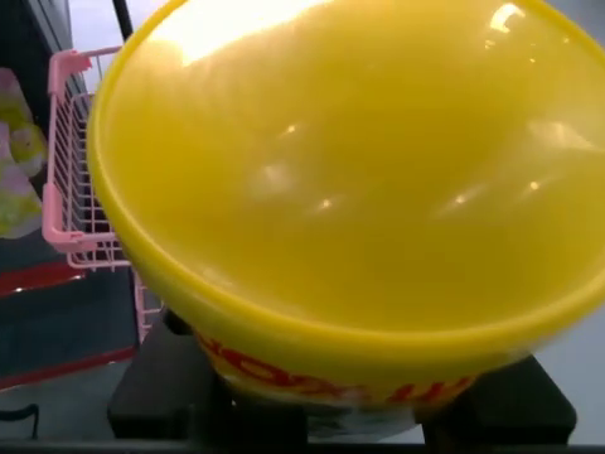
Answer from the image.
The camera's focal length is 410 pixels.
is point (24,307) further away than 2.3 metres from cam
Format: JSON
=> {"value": false}
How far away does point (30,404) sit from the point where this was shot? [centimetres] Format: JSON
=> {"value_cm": 93.6}
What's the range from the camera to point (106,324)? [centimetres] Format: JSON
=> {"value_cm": 97.3}
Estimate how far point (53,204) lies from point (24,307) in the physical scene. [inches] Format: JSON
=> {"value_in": 26.6}
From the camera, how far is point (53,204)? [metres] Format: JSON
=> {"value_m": 0.449}
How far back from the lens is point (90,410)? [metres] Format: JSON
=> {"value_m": 0.957}
